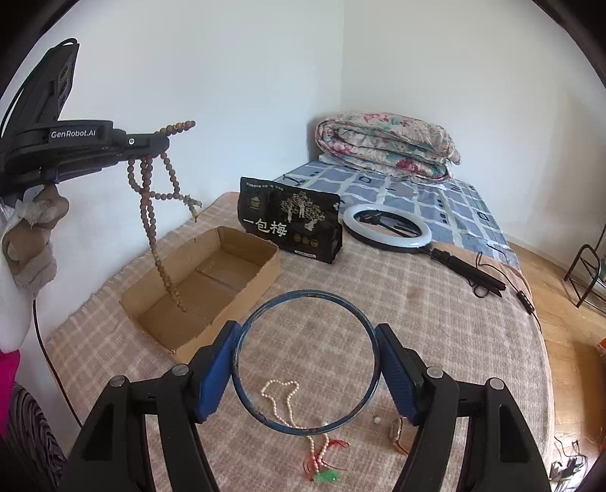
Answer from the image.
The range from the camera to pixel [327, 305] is 38.7 cm.
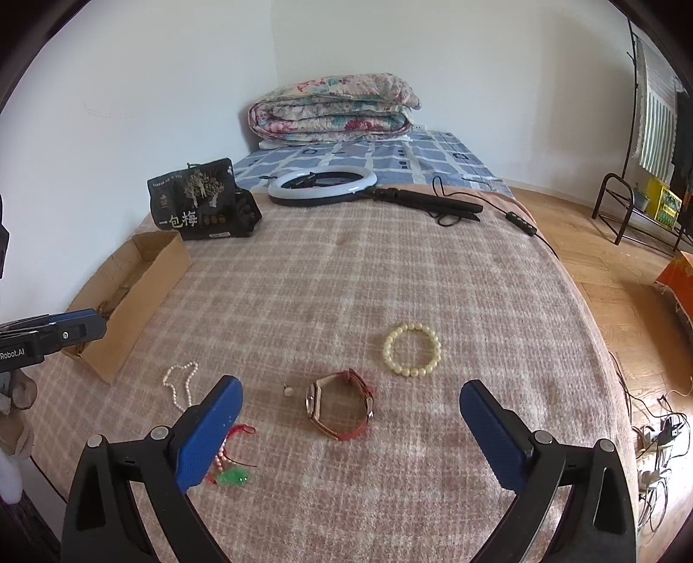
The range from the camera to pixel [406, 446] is 18.9 cm.
